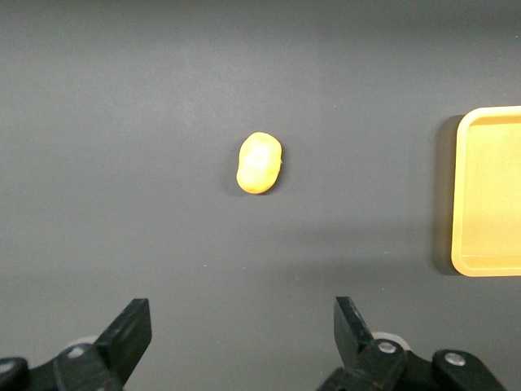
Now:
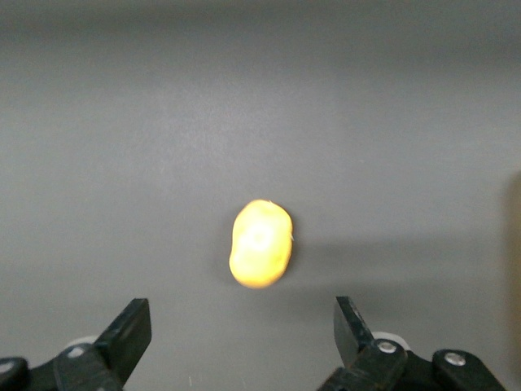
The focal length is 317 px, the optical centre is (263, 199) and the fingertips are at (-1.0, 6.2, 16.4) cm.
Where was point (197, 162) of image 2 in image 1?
[212, 104]
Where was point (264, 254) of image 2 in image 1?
[262, 170]
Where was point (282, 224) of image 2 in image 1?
[275, 148]
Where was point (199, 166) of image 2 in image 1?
[214, 107]
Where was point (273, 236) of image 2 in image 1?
[269, 157]
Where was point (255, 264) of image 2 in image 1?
[255, 176]
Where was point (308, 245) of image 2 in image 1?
[293, 167]
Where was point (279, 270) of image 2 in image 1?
[272, 180]
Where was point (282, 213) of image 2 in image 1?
[275, 141]
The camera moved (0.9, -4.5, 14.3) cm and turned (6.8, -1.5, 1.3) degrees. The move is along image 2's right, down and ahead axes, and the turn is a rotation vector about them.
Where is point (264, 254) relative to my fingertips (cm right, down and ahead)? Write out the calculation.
In image 1: (262, 170)
Lens distortion: small
Corrected for the turn = (262, 170) rotated by (-6.8, 1.5, -1.3) degrees = (270, 208)
Disparity in y = 208 - 254 = -46 px
Pixels from centre = 208 - 199 = 9 px
Depth = (focal length · move down - pixels from centre · move ahead) / disparity = (317 · (-4.5) - 9 · 14.3) / (-46) = (-1426.5 - 128.7) / (-46) = -1555.2 / (-46) = 33.8 cm
Right of the camera ≈ 0.2 cm
Down from the camera ≈ 6.0 cm
From the fingertips = (right, down, depth) - fingertips = (0.2, 6.0, 33.8) - (-1.0, 6.2, 16.4) = (1.2, -0.2, 17.4) cm
If I closed now, would that point be between the fingertips? no
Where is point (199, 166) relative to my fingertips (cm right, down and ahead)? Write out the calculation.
In image 1: (214, 107)
Lens distortion: small
Corrected for the turn = (214, 107) rotated by (-6.8, 1.5, -1.3) degrees = (222, 148)
Disparity in x = 222 - 199 = 23 px
Pixels from centre = 222 - 263 = -41 px
Depth = (focal length · move right - pixels from centre · move ahead) / disparity = (317 · 0.9 - (-41) · 14.3) / 23 = (285.3 - (-586.3)) / 23 = 871.6 / 23 = 37.9 cm
Right of the camera = (x - centre x) · depth / focal length = (199 - 263) · 37.9 / 317 = -7.7 cm
Down from the camera = (y - centre y) · depth / focal length = (166 - 199) · 37.9 / 317 = -3.9 cm
From the fingertips = (right, down, depth) - fingertips = (-7.7, -3.9, 37.9) - (-1.0, 6.2, 16.4) = (-6.7, -10.1, 21.5) cm
If I closed now, would that point be between the fingertips? no
